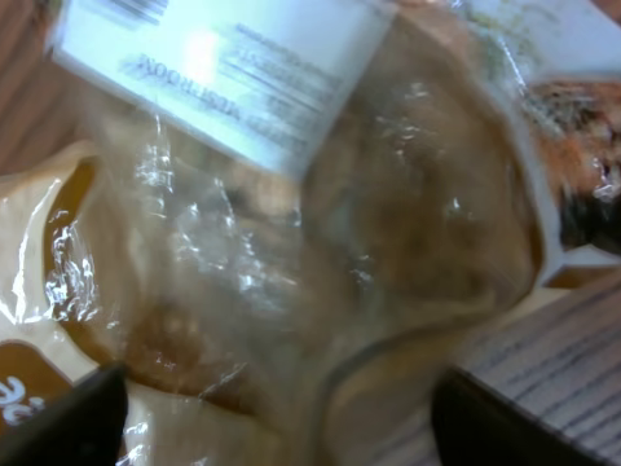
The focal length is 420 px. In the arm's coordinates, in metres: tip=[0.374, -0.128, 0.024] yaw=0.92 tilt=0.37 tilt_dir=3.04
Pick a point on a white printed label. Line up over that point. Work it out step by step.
White printed label: at (245, 66)
Where the gripper would land: (298, 332)
Gap right in the image ~ -0.018 m
Gap up in the image ~ 0.080 m
Image right, in the arm's axes = (cos(yaw), sin(yaw)) = (cos(0.92), sin(0.92)) = (0.606, 0.796)
Image up, in the arm's axes = (-sin(yaw), cos(yaw)) = (-0.796, 0.606)
Move = gap right * image right + gap up * image up = -0.018 * (0.606, 0.796) + 0.080 * (-0.796, 0.606) = (-0.075, 0.034) m
Target = tip + move = (0.374, -0.128) + (-0.075, 0.034) = (0.299, -0.094) m
Distance to move = sqrt((-0.075)**2 + 0.034**2) = 0.082 m
Lined up to begin with (within 0.02 m)? 0.082 >= 0.02, so no
